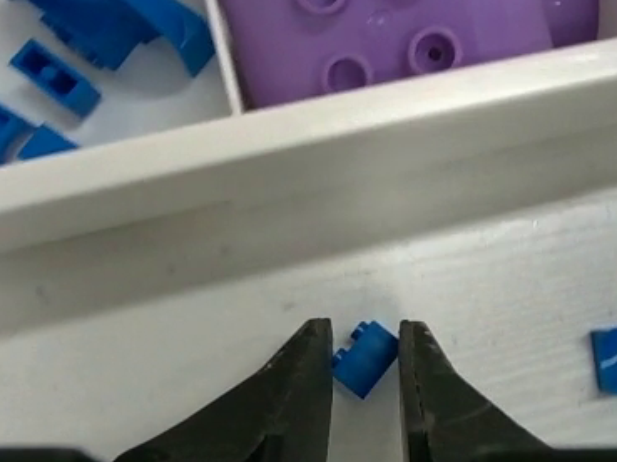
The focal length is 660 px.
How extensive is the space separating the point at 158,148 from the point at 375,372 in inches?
3.01

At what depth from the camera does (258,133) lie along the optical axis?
101 millimetres

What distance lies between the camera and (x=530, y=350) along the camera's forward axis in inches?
6.13

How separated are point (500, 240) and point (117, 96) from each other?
0.10m

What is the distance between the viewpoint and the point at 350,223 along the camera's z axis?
0.16 meters

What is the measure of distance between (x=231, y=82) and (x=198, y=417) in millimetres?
62

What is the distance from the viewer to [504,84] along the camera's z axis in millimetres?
101

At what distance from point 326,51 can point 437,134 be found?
2.5cm

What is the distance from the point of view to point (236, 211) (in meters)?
0.16

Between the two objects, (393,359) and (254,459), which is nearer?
(254,459)

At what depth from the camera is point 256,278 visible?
0.16m

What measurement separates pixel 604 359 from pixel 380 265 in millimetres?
60

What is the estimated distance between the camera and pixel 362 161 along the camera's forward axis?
129 millimetres

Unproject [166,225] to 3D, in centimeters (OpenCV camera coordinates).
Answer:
(-3.3, -0.1, 16.3)

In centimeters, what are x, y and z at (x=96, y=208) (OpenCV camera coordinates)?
(-3.7, -0.4, 12.2)

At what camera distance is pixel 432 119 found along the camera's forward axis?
0.10 m

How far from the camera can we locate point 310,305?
0.16m

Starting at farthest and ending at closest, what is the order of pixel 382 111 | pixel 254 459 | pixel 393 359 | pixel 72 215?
pixel 393 359 → pixel 72 215 → pixel 382 111 → pixel 254 459

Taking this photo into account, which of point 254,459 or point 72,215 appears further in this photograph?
point 72,215

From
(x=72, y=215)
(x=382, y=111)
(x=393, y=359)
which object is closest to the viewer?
(x=382, y=111)

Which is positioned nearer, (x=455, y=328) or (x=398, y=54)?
(x=398, y=54)

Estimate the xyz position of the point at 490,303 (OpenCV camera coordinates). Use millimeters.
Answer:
(45, 18, 158)

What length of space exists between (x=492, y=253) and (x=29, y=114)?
11.6cm
